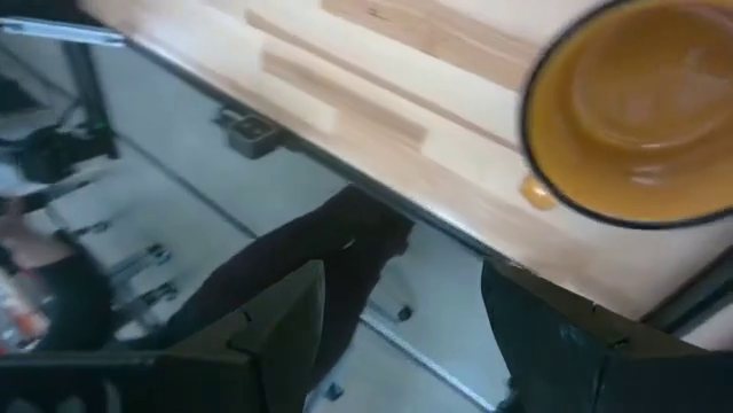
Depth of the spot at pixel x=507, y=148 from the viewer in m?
Approximately 0.307 m.

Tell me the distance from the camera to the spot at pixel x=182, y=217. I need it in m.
Looks like 2.584 m.

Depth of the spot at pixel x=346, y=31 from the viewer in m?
Somewhere near 0.335 m.

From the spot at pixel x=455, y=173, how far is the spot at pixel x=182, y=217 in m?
The distance is about 2.625 m.

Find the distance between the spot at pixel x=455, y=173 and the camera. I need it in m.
Its depth is about 0.344 m.

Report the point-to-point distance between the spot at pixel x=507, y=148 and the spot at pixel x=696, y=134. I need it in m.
That's roughly 0.118 m.

